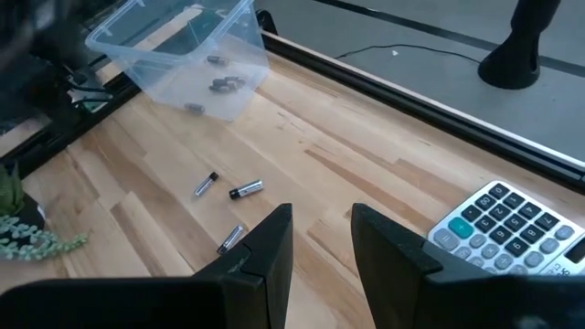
**Which of the calculator or the black-and-copper Duracell battery @ 254,186 would come nearer the other if slid leftward in the camera's view?**
the calculator

**Horizontally in the camera view, the space between the black-and-copper Duracell battery @ 254,186 and the calculator lies on which side of the black-and-copper Duracell battery @ 254,186, left or right?**
right

